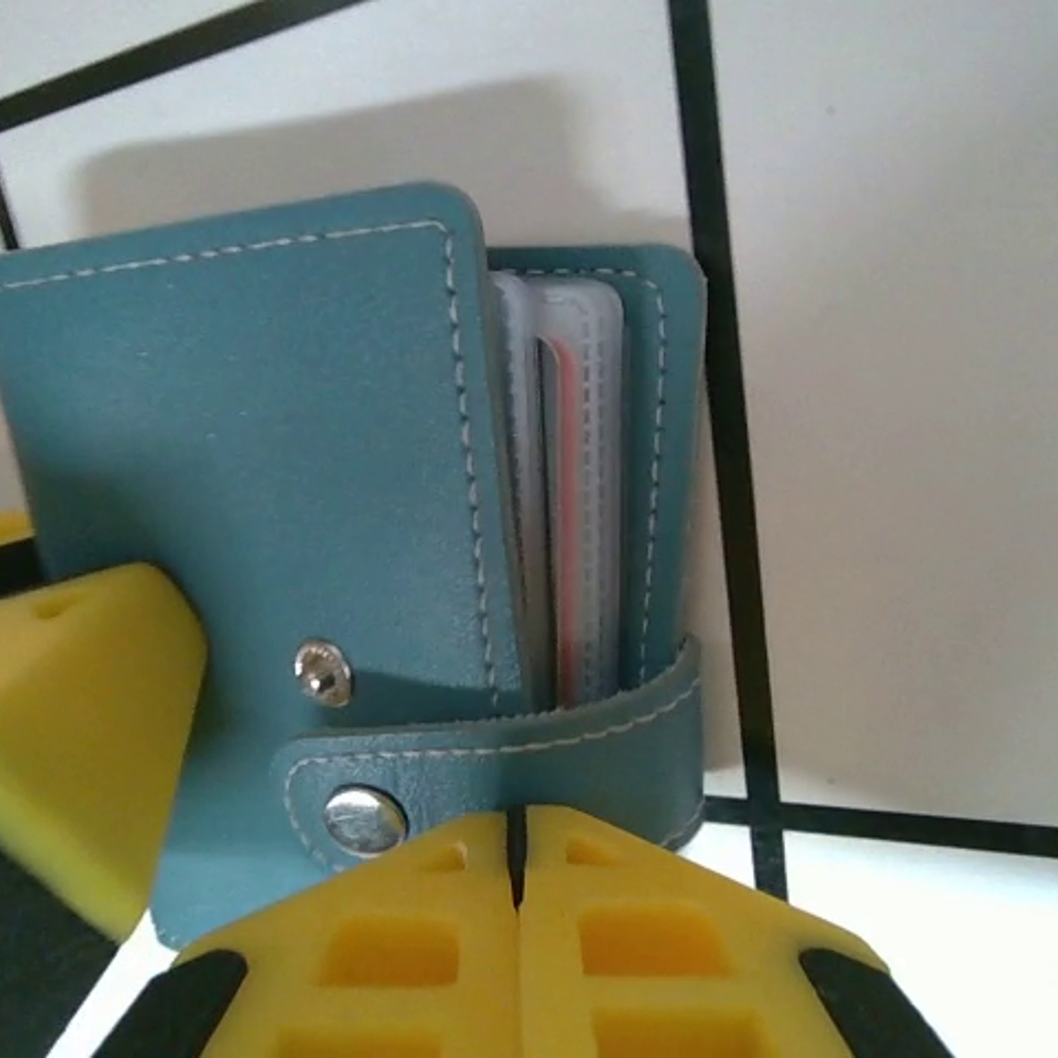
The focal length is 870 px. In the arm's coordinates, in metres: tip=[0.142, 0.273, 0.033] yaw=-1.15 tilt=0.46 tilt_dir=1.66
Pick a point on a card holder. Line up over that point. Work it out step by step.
Card holder: at (252, 397)
Where the gripper would land: (592, 751)
Gap right in the image ~ -0.032 m
Gap up in the image ~ 0.047 m
Image right, in the arm's axes = (cos(yaw), sin(yaw)) = (cos(-1.15), sin(-1.15)) = (0.408, -0.913)
Image up, in the arm's axes = (-sin(yaw), cos(yaw)) = (0.913, 0.408)
Move = gap right * image right + gap up * image up = -0.032 * (0.408, -0.913) + 0.047 * (0.913, 0.408) = (0.030, 0.048) m
Goal = tip + move = (0.142, 0.273) + (0.030, 0.048) = (0.172, 0.321) m
Length of the move = sqrt(0.030**2 + 0.048**2) = 0.057 m
Lined up to begin with (within 0.02 m)? 0.057 >= 0.02, so no
